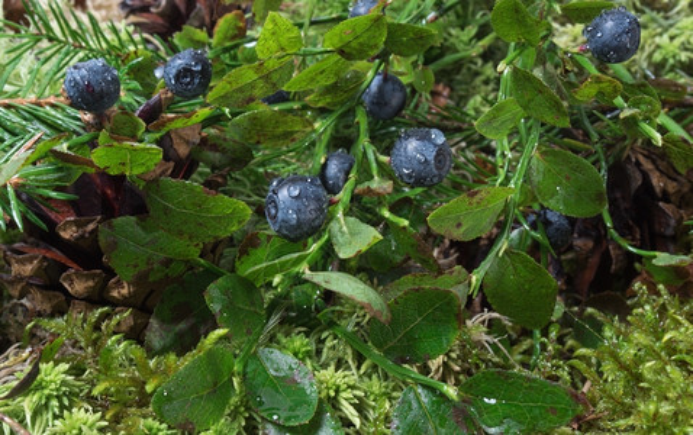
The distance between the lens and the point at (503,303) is 15 centimeters.
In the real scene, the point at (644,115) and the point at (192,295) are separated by 7 centimeters, point to point.
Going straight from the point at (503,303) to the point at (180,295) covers 5 centimeters.
